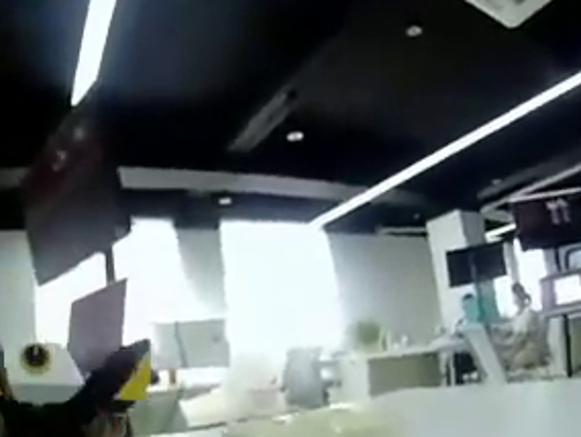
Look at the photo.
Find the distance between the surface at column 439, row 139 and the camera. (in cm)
458 cm

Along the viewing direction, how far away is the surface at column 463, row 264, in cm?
400 cm

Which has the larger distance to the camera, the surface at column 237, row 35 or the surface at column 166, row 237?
The surface at column 166, row 237

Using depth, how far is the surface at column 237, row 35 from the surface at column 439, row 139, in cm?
271 cm

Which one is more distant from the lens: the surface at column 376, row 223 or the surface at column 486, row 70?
The surface at column 376, row 223

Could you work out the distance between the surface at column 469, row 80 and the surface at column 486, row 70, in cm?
20 cm

